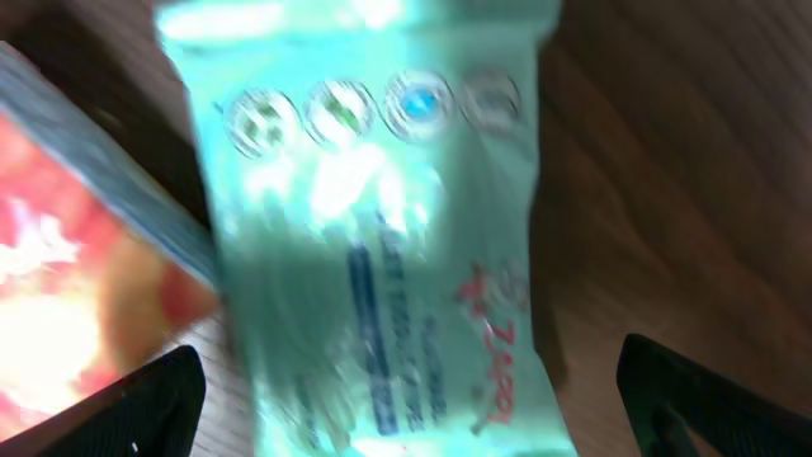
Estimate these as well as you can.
[request] What vertical offset, in the gripper frame, lies between the mint-green packet located at (364,103) and the gripper's approach axis? Answer in a sentence.
[reply] That's 5.9 cm up, gripper frame.
[request] how much left or right till im lined up with the mint-green packet located at (364,103)
Tell me briefly.
[reply] Best guess: 0.7 cm to the left.
[request] How much more forward travel do the fingers need to be level with the mint-green packet located at (364,103)? Tell me briefly.
[reply] Close to 1.3 cm.
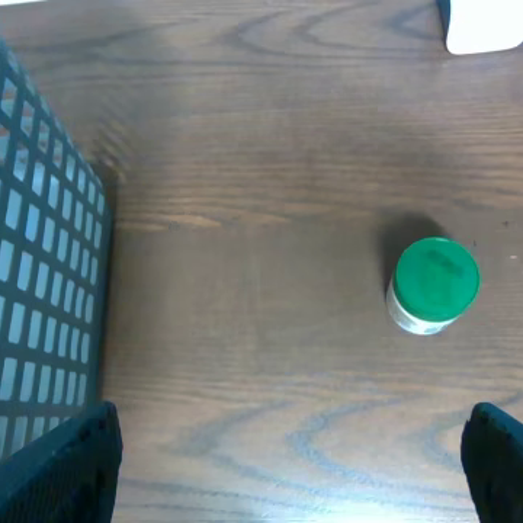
[request] how much left or right till im lined up with the green lid located at (438,281)
Tell me briefly.
[reply] Best guess: 11.8 cm to the right.
[request] How much more forward travel do the fingers need to be level with the green lid located at (438,281)? Tell me briefly.
[reply] Close to 25.7 cm.
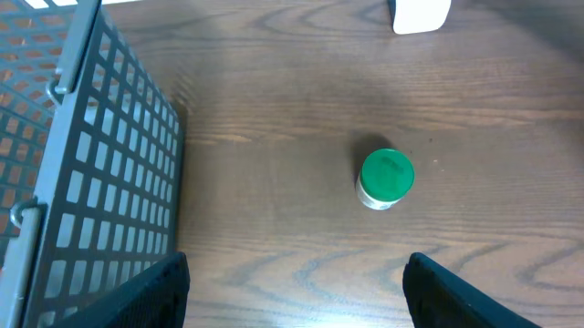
[request] how much left or right till im lined up with the green-lidded jar located at (386,174)
Tell me briefly.
[reply] Best guess: 11.6 cm to the right.
[request] How much more forward travel do the fingers need to be level with the green-lidded jar located at (386,174)? Tell me briefly.
[reply] Close to 25.9 cm.
